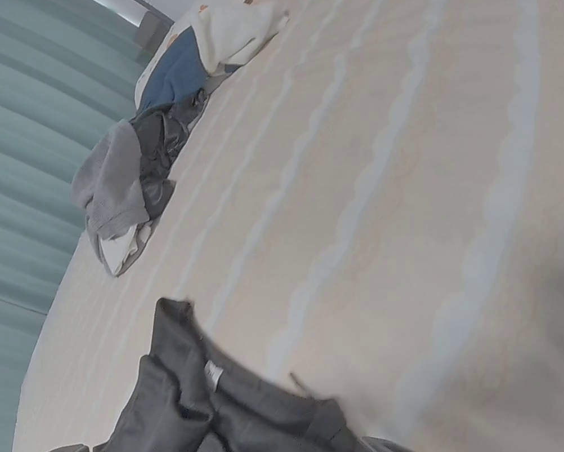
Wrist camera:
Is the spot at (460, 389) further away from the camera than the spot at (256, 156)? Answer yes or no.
no
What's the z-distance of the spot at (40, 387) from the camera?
23.6 inches
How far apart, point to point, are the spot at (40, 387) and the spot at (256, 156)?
36.9 inches
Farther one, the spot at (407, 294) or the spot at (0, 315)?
the spot at (0, 315)
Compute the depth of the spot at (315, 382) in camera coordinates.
5.2 inches
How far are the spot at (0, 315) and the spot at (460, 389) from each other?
79.7 inches
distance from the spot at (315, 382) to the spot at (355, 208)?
3.9 inches
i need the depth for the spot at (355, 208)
6.9 inches
